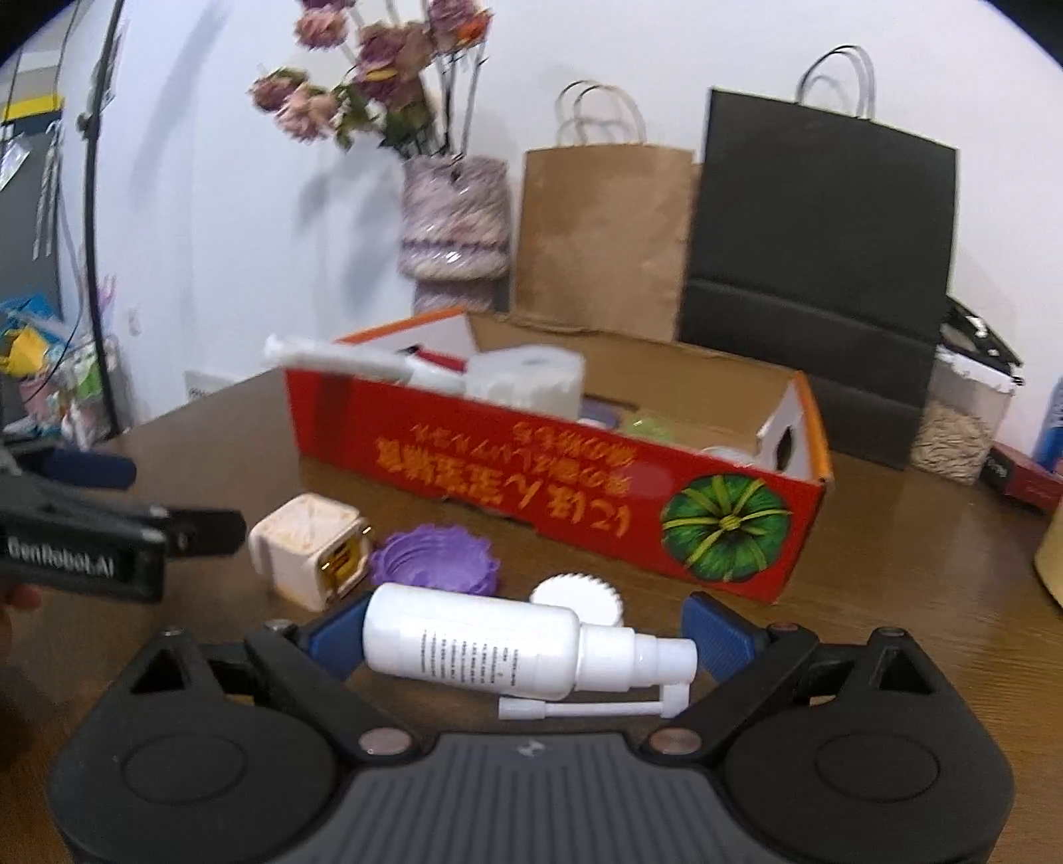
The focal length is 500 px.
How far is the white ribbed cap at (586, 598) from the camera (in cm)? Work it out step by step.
Real size ~ 3.7 cm
Edges: (542, 581), (622, 613)
Size in the image = sqrt((622 - 542)**2 + (613 - 581)**2) = 86 px
Distance from the camera = focal length * real size / size in the image = 500 * 3.7 / 86 = 21.5 cm
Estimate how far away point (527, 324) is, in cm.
45.5
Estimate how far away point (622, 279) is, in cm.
47.4
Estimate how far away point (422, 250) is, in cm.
49.9
